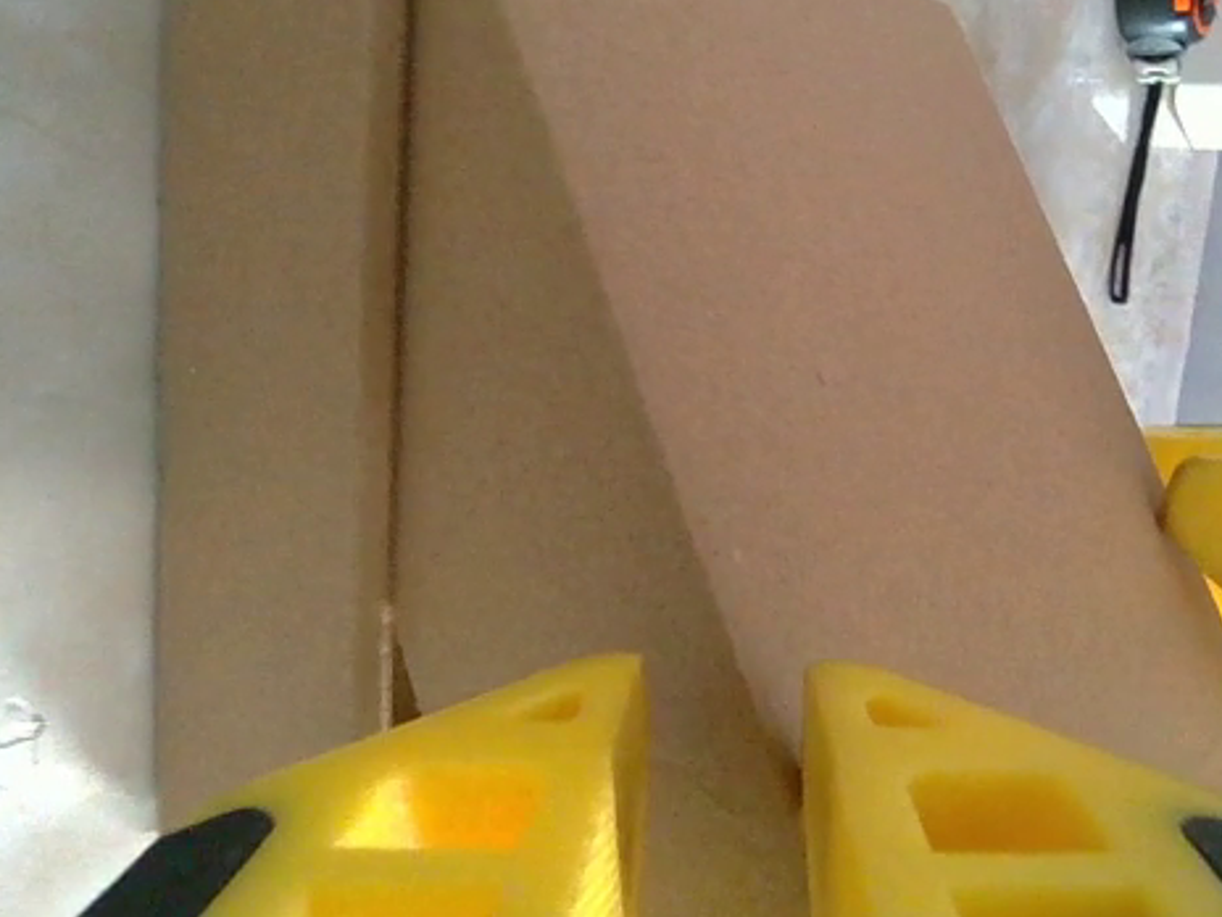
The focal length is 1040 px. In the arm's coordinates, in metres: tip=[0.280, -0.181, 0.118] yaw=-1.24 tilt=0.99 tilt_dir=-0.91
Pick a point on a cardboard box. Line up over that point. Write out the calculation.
Cardboard box: at (620, 306)
Going straight down, the gripper lands at: (542, 638)
Gap right in the image: about 0.009 m
Gap up in the image: about 0.034 m
Image right, in the arm's axes = (cos(yaw), sin(yaw)) = (cos(-1.24), sin(-1.24)) = (0.325, -0.946)
Image up, in the arm's axes = (-sin(yaw), cos(yaw)) = (0.946, 0.325)
Move = gap right * image right + gap up * image up = 0.009 * (0.325, -0.946) + 0.034 * (0.946, 0.325) = (0.035, 0.003) m
Target = tip + move = (0.280, -0.181) + (0.035, 0.003) = (0.315, -0.178) m
Distance to move = sqrt(0.035^2 + 0.003^2) = 0.035 m
Lined up already (within 0.02 m)? 0.035 >= 0.02, so no
